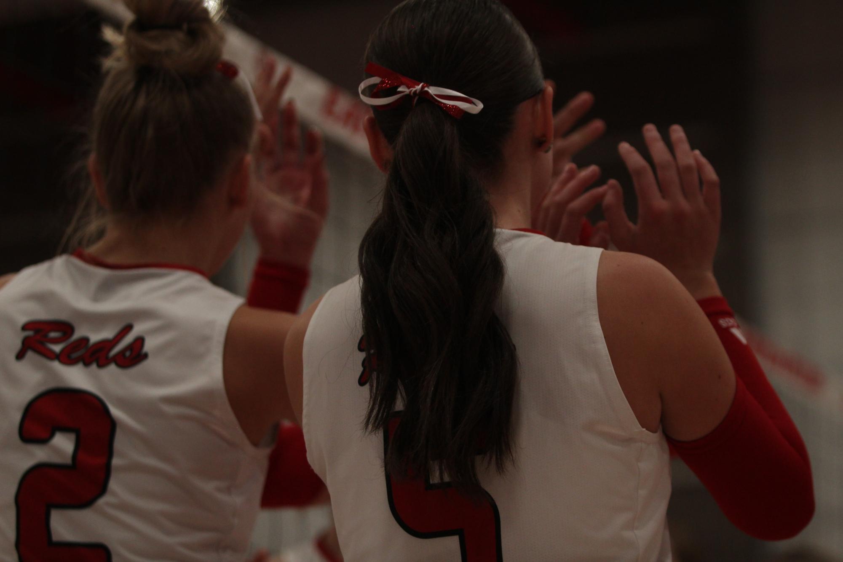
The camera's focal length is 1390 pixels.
Question: closest to cam between pixel 214,171 and the white ribbon at 416,92?
Answer: the white ribbon at 416,92

Question: I'd like to know the distance between pixel 214,171 and pixel 499,434. (in feet) No need to be exact.
Answer: ~2 feet

Question: Depth to pixel 752,431, please. (in feet) No need to be exact.
Answer: ~4 feet

Question: What depth does the camera see pixel 573,283 at? (in feet) No need to be exact.
Answer: ~4 feet

Question: From this vantage point, how far off is pixel 499,434? (in feet) No need to be exact.
Answer: ~4 feet

